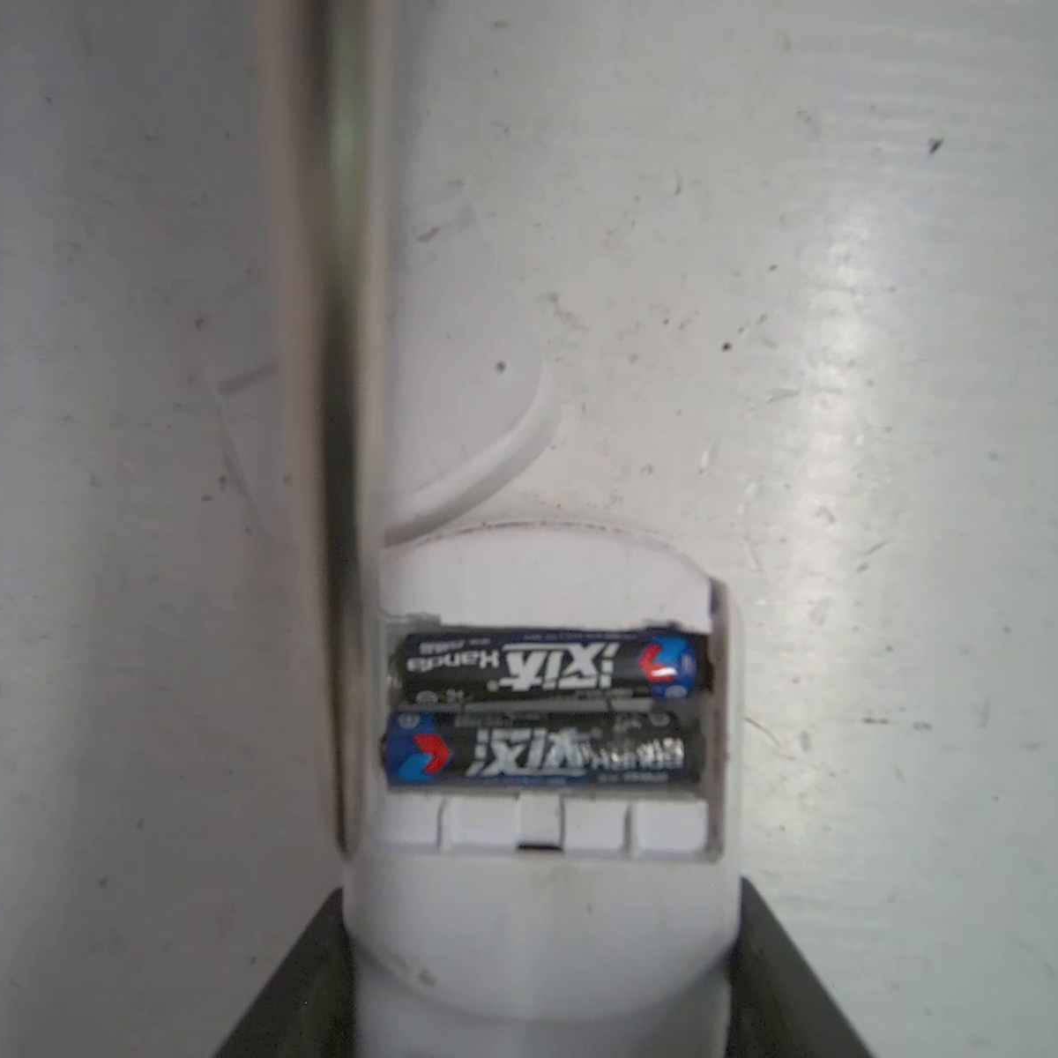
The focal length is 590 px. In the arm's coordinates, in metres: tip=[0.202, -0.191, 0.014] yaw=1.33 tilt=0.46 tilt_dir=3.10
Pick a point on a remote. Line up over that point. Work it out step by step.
Remote: pixel (532, 935)
Spot straight below the gripper: (506, 915)
Gap right in the picture ≈ 0.006 m
Gap up in the picture ≈ 0.011 m (measured in the arm's xy plane; from this camera angle, the point appears below the landing spot)
Picture right, in the arm's axes = (cos(yaw), sin(yaw)) = (cos(1.33), sin(1.33)) = (0.238, 0.971)
Picture up, in the arm's axes = (-sin(yaw), cos(yaw)) = (-0.971, 0.238)
Move = gap right * picture right + gap up * picture up = 0.006 * (0.238, 0.971) + 0.011 * (-0.971, 0.238) = (-0.009, 0.008) m
Goal = tip + move = (0.202, -0.191) + (-0.009, 0.008) = (0.193, -0.183) m
Length of the move = sqrt((-0.009)^2 + 0.008^2) = 0.012 m
Already lined up (within 0.02 m)? 0.012 < 0.02, so yes
